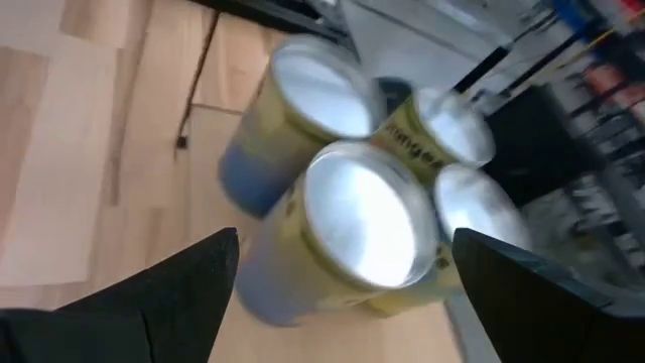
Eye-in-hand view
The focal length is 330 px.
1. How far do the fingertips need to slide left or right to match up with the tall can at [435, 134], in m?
0.060 metres right
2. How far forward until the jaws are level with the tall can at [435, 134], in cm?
10.1 centimetres
